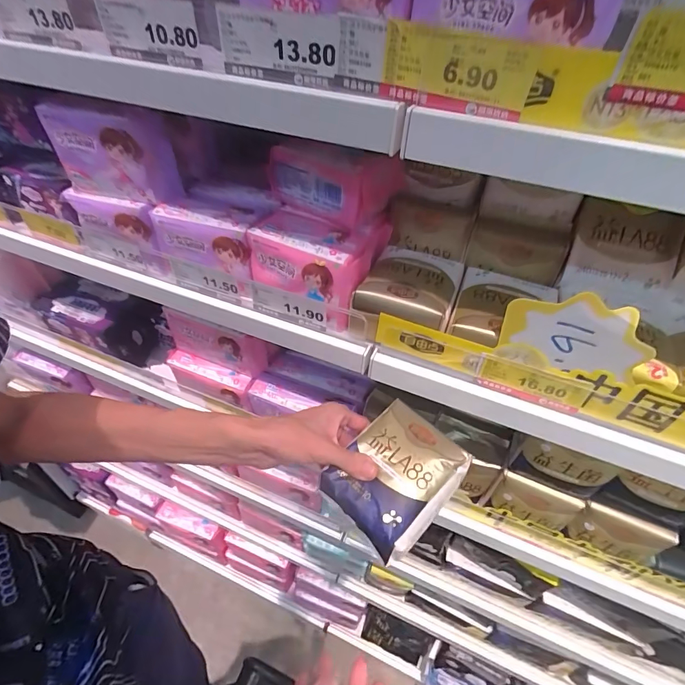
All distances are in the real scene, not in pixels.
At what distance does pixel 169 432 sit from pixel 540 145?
0.37 metres

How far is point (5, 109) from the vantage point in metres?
0.52

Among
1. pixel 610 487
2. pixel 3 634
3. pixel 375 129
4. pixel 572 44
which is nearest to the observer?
pixel 572 44

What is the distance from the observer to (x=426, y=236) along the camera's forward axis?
42.6cm

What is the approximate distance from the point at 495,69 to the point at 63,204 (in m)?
0.50

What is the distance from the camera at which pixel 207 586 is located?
120.2 centimetres

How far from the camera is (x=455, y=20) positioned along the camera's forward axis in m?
0.22

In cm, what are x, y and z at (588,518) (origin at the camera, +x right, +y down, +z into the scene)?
(28.1, 20.2, 45.2)

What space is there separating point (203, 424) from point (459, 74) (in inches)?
13.41

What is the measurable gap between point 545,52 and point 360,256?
0.20m

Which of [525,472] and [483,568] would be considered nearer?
[525,472]

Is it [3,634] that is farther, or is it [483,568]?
[483,568]

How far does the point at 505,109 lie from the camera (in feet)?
0.77

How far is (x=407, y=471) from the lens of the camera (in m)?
0.35

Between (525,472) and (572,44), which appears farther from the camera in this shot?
(525,472)

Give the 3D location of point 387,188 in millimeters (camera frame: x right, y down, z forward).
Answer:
(48, -162, 415)

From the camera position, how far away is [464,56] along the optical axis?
223 mm

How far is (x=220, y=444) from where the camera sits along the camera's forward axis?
0.37m

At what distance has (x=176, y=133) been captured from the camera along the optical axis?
1.469 feet

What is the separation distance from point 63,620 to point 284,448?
0.836ft

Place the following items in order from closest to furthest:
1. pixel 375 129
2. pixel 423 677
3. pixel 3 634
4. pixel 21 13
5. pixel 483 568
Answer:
pixel 375 129, pixel 3 634, pixel 21 13, pixel 483 568, pixel 423 677

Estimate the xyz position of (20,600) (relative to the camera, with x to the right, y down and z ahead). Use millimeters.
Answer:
(-257, 206, 314)

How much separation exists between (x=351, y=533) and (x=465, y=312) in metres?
0.55
